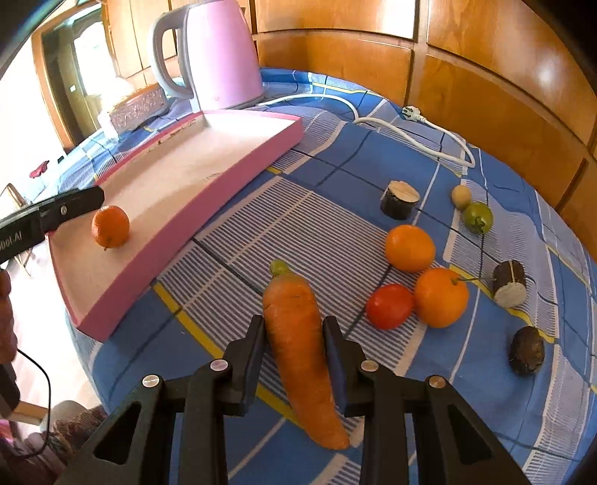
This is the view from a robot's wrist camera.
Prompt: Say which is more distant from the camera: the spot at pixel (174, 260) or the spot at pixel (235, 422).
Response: the spot at pixel (174, 260)

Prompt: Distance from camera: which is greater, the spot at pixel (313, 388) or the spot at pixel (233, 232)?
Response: the spot at pixel (233, 232)

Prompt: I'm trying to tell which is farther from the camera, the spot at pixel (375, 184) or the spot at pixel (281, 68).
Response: the spot at pixel (281, 68)

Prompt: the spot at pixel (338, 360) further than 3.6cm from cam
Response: yes

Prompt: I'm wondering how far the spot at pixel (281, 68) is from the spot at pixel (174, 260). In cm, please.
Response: approx. 50.7cm

